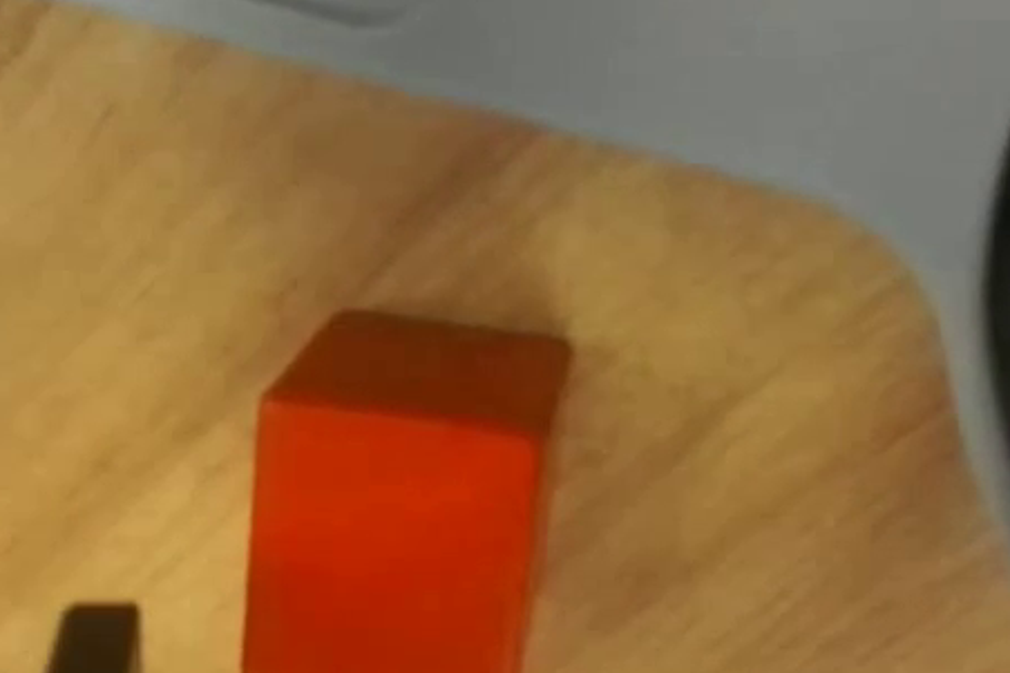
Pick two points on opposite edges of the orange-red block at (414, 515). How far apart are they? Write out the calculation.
Physical size ~ 2.8 cm
Opposite edges: (255, 491), (540, 535)
Apparent size = sqrt((540 - 255)**2 + (535 - 491)**2) = 288 px
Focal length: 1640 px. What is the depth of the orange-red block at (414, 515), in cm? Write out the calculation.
Depth = focal length * physical size / apparent size = 1640 * 2.8 / 288 = 15.9 cm
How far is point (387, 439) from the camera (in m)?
0.16
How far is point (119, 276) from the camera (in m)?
0.19
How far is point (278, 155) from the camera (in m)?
0.18
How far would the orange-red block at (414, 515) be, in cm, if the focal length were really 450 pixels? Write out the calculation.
Depth = focal length * physical size / apparent size = 450 * 2.8 / 288 = 4.4 cm
